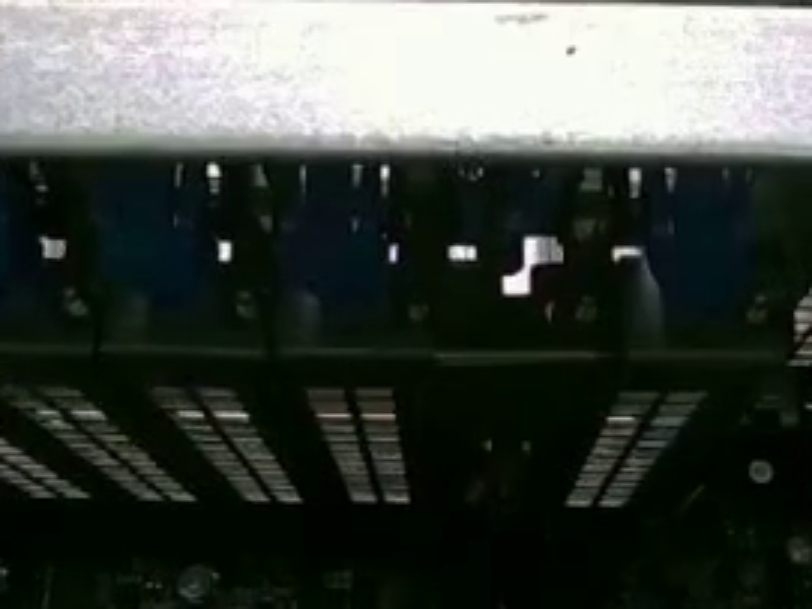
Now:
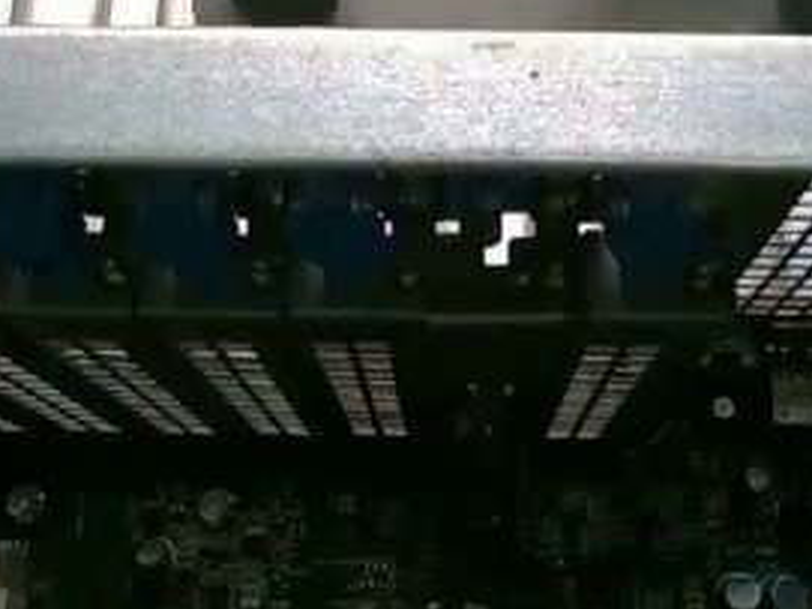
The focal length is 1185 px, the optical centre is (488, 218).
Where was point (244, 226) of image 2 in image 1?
[227, 251]
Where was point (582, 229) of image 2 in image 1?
[617, 255]
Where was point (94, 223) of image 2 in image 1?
[54, 247]
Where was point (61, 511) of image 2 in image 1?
[24, 588]
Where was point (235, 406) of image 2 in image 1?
[219, 468]
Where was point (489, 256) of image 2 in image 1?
[509, 286]
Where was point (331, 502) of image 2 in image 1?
[325, 578]
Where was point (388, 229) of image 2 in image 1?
[393, 254]
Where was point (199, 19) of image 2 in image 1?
hidden
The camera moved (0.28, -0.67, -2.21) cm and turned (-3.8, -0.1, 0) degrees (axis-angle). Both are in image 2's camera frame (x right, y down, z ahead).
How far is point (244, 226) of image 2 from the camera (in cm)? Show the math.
In image 1: (227, 251)
Lens distortion: small
With the camera's turn undone = (227, 251) rotated by (3.8, 0.1, 0) degrees = (229, 172)
Shift in y = 172 - 226 = -54 px
Pixels from centre = 172 - 218 = -46 px
Depth = (focal length * move down - pixels from centre * move ahead) / shift = (1185 * (-0.67) - (-46) * (-2.21)) / (-54) = (-793.95 - 101.66) / (-54) = -895.61 / (-54) = 16.6 cm
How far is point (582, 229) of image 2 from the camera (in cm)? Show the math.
In image 1: (617, 255)
Lens distortion: small
With the camera's turn undone = (617, 255) rotated by (3.8, 0.1, 0) degrees = (619, 176)
Shift in y = 176 - 229 = -53 px
Pixels from centre = 176 - 218 = -42 px
Depth = (focal length * move down - pixels from centre * move ahead) / shift = (1185 * (-0.67) - (-42) * (-2.21)) / (-53) = (-793.95 - 92.82) / (-53) = -886.77 / (-53) = 16.7 cm
